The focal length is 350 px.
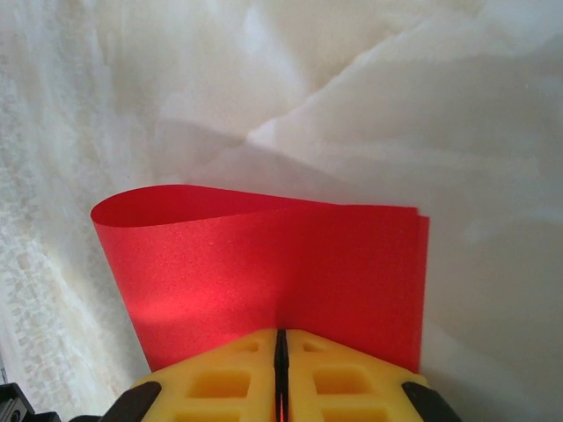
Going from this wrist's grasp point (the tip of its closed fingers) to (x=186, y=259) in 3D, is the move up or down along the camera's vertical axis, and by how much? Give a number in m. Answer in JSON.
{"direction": "up", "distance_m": 0.022}

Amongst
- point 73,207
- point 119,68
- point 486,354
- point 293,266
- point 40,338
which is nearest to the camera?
point 486,354

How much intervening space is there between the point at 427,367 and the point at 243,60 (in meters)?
0.079

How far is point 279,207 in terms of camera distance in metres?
0.082

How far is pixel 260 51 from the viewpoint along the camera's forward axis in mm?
79

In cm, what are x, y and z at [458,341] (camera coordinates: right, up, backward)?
(3.3, -2.3, -6.3)

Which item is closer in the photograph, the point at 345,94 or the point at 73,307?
the point at 345,94

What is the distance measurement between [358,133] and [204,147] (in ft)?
0.161

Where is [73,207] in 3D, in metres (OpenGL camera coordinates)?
(-0.111, 0.004, -0.184)

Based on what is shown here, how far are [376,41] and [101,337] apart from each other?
0.210 m

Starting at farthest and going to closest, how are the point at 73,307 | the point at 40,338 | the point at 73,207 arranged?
the point at 40,338 > the point at 73,307 > the point at 73,207

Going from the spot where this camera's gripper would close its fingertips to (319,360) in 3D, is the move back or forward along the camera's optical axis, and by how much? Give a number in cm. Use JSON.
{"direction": "back", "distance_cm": 2.1}

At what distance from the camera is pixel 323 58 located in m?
0.069

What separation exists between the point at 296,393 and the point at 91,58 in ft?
0.460

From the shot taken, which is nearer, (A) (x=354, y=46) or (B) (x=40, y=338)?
(A) (x=354, y=46)

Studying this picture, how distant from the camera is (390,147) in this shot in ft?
0.210

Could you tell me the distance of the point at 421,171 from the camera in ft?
0.201

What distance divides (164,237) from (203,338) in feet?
0.110

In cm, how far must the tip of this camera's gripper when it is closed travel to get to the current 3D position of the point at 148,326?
5.1

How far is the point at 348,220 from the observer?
72 millimetres

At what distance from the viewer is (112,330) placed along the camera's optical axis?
0.186m

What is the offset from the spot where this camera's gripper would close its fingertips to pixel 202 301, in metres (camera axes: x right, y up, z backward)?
(-0.024, 0.010, -0.008)

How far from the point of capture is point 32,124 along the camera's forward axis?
0.655ft

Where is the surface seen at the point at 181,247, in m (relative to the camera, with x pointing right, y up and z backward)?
(-0.028, -0.009, -0.099)

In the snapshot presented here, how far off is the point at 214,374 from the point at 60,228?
7.18 inches

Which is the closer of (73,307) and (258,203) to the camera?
(258,203)

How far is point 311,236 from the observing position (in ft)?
0.256
